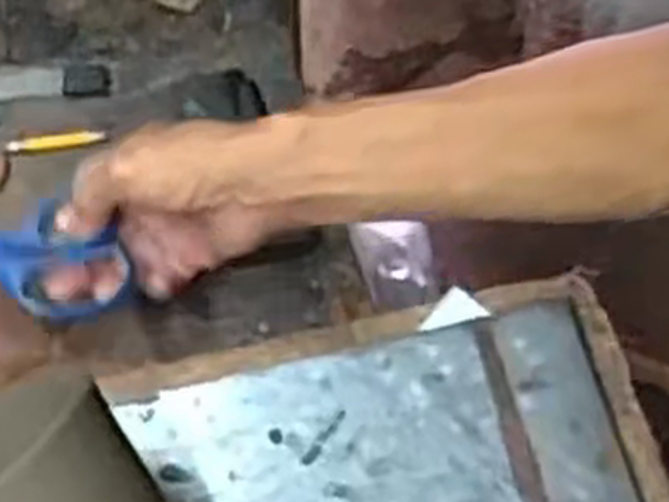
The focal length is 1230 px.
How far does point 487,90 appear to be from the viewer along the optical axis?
0.563m

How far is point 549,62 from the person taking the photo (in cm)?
56.3

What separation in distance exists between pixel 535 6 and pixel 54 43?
1.142 m

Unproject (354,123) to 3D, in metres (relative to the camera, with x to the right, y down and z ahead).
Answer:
(0.009, -0.060, 0.573)

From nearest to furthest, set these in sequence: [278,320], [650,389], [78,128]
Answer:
1. [278,320]
2. [78,128]
3. [650,389]

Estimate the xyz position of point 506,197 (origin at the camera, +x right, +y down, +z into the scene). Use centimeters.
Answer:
(7.9, -2.5, 56.4)

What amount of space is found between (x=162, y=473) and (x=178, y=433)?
0.021 meters

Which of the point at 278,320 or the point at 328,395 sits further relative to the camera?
the point at 278,320

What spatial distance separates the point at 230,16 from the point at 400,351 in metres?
0.327

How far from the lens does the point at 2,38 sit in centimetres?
85.0

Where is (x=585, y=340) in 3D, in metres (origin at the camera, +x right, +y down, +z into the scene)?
(0.131, 0.046, 0.641)

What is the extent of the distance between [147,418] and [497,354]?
18.0 centimetres

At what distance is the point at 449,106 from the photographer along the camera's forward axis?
56.4cm

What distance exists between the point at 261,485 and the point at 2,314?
0.184 meters

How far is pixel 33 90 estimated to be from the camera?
80.0 cm

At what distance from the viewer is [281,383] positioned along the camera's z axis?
63.6 cm

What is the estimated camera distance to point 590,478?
23.53 inches

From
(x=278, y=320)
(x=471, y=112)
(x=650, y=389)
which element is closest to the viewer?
(x=471, y=112)

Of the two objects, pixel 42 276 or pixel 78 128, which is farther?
pixel 78 128

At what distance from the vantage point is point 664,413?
157.3cm

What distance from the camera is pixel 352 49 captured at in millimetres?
2039

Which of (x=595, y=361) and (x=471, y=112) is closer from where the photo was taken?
(x=471, y=112)

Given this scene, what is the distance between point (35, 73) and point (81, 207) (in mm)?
201
